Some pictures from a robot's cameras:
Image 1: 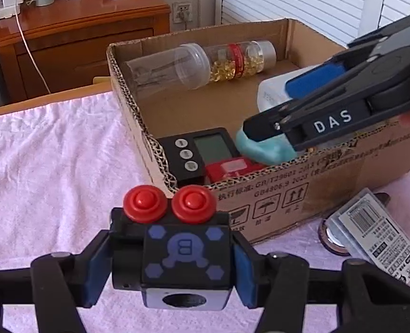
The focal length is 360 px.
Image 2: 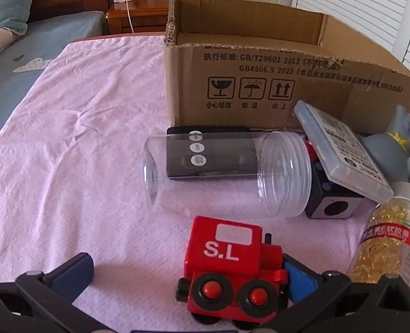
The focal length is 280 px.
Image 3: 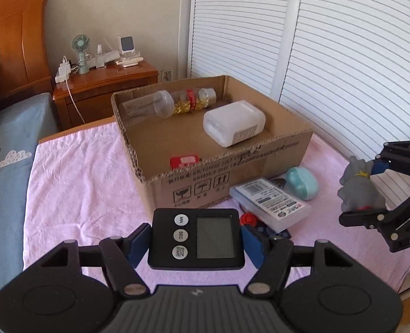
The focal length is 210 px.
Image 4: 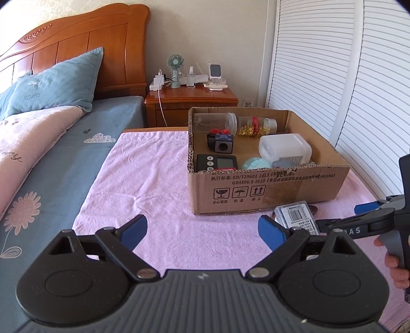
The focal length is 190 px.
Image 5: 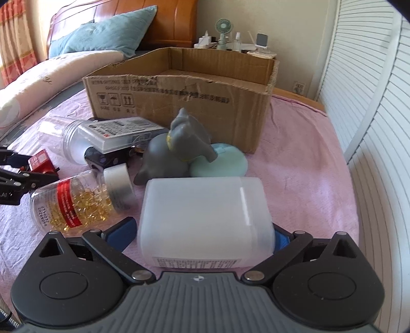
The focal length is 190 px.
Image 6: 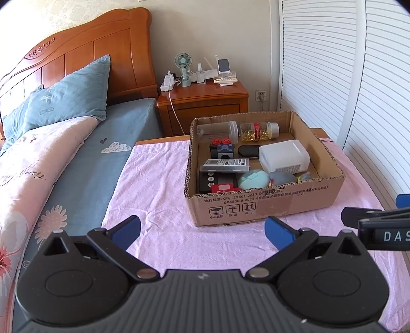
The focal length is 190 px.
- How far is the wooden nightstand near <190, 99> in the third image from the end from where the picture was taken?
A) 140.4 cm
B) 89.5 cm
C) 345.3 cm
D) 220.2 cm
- B
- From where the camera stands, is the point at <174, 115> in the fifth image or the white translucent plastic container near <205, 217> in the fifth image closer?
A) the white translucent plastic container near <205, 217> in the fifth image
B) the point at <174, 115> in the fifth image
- A
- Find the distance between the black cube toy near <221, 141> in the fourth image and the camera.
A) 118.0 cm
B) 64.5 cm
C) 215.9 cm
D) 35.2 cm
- D
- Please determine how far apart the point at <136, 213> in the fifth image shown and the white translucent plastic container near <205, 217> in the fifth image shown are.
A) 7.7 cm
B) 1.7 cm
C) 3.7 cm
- A
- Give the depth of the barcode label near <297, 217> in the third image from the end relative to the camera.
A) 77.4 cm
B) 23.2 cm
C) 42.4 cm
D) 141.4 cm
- B
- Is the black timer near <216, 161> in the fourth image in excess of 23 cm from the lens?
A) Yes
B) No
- A
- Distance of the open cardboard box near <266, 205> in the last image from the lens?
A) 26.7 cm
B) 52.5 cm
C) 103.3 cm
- A
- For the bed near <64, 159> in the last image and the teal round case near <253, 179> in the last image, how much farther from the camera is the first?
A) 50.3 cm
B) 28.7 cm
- B
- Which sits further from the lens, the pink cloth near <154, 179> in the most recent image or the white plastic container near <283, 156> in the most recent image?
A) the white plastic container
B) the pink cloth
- B
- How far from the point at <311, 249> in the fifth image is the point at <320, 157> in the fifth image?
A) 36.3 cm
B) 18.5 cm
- B
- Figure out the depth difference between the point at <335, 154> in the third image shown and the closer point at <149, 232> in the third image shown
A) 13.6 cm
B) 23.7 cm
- B
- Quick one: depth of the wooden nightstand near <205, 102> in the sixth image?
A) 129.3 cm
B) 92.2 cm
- B
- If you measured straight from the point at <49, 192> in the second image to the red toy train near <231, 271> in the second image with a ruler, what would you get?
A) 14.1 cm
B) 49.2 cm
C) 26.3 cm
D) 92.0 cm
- A
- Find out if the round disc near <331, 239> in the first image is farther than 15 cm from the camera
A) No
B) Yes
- B
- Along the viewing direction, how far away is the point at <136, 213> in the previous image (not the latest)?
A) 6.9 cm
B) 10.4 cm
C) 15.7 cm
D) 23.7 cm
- C
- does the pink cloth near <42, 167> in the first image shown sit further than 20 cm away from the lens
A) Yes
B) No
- A
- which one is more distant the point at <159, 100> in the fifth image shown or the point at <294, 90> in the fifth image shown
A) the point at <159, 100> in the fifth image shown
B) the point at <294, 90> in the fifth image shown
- B
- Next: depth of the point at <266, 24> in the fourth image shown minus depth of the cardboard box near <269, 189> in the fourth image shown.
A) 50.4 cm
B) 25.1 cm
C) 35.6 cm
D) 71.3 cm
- D
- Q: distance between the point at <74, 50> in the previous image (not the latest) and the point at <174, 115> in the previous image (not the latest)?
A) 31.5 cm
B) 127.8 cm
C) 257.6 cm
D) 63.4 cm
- B
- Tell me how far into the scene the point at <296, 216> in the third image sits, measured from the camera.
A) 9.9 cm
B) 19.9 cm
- B
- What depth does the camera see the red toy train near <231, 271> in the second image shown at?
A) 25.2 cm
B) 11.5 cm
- B
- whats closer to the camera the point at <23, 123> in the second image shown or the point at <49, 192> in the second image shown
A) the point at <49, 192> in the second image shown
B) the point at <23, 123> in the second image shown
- A
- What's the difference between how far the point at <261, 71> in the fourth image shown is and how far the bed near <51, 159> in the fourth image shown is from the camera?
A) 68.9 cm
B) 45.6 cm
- A
